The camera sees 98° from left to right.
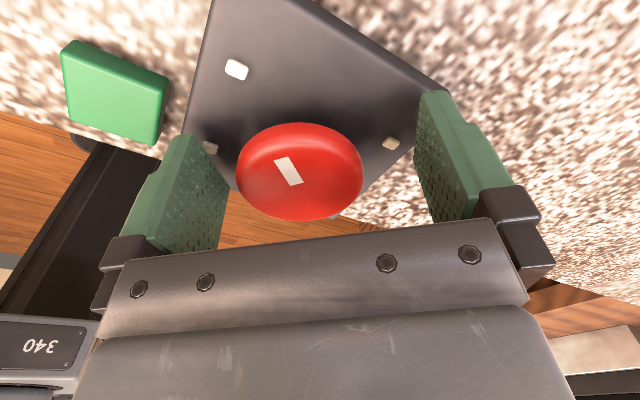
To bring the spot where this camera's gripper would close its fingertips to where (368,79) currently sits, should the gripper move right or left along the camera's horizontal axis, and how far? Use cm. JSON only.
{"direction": "right", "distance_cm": 2.4}

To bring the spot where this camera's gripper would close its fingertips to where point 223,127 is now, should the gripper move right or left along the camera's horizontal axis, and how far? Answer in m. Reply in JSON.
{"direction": "left", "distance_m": 0.041}

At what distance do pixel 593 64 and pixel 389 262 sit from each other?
0.476 feet

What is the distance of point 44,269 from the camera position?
0.663 metres

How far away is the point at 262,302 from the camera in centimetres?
6.2

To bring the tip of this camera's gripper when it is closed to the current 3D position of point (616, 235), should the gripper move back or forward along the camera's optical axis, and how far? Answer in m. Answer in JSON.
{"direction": "forward", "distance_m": 0.128}

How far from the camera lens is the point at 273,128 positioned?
0.106 m

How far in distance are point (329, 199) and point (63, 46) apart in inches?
4.87

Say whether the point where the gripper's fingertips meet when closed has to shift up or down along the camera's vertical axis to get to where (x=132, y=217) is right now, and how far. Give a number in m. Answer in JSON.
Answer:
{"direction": "down", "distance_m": 0.030}

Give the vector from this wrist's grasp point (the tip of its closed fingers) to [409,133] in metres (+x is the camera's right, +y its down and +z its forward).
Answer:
(0.048, -0.008, 0.008)

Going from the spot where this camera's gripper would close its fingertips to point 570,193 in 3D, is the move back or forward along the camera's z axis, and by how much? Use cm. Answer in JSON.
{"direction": "forward", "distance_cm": 7.3}

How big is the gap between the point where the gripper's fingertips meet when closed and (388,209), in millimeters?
103

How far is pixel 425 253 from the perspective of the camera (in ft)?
0.205

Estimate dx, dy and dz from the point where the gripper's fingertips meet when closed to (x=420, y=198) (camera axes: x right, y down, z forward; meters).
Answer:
(0.076, 0.023, 0.072)

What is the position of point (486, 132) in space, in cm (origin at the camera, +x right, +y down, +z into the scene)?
(9.2, -3.7, 15.4)

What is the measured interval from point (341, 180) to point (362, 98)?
0.037 meters

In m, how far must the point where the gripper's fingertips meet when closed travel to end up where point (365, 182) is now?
0.050

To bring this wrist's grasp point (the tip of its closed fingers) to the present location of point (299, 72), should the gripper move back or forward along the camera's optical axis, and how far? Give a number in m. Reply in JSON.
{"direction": "back", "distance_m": 0.018}

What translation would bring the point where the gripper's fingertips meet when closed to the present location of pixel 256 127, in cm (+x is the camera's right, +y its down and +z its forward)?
(-2.6, -1.0, 0.2)

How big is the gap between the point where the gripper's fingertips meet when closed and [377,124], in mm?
34
